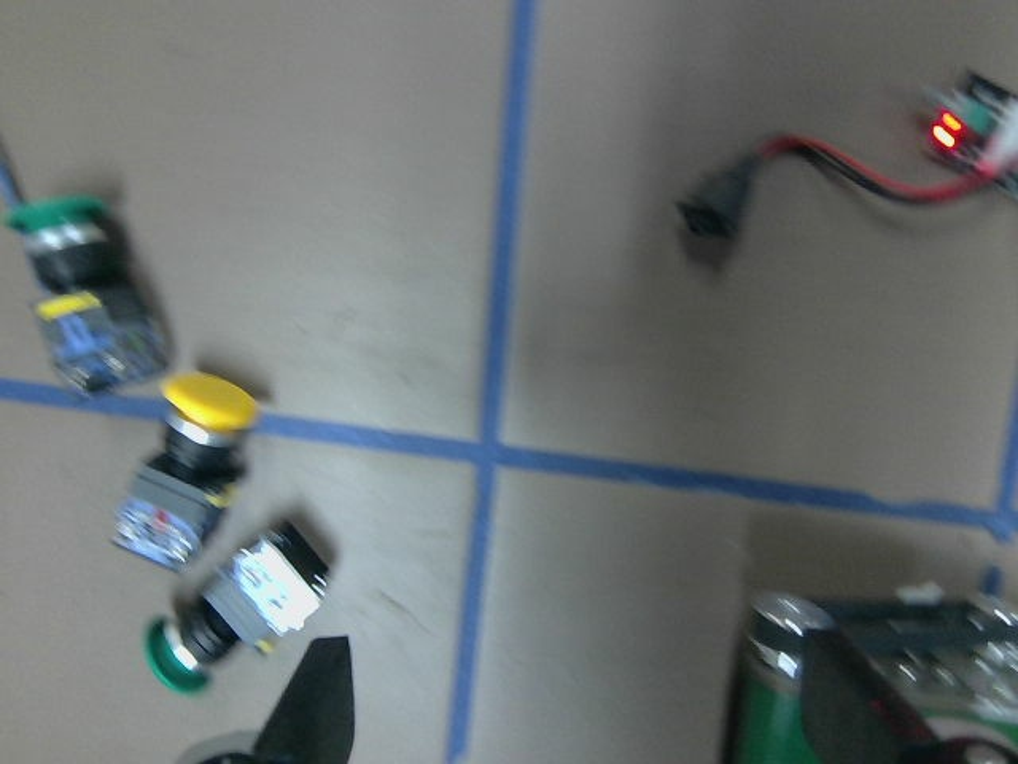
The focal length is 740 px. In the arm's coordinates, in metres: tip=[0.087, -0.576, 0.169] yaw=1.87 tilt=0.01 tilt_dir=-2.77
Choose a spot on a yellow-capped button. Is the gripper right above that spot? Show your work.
Yellow-capped button: pixel (207, 398)
Where the gripper would land: (543, 469)
Offset right in the image ≈ -0.139 m
Offset up in the image ≈ 0.040 m
Image right, in the arm's axes = (cos(yaw), sin(yaw)) = (cos(1.87), sin(1.87)) = (-0.295, 0.956)
Image up, in the arm's axes = (-sin(yaw), cos(yaw)) = (-0.956, -0.295)
Move = offset right × image right + offset up × image up = -0.139 × (-0.295, 0.956) + 0.040 × (-0.956, -0.295) = (0.003, -0.145) m
New position = tip + move = (0.087, -0.576) + (0.003, -0.145) = (0.090, -0.721) m
Length of the move = √(0.003² + (-0.145)²) = 0.145 m
Lined up (within 0.02 m)? 0.145 ≥ 0.02, so no
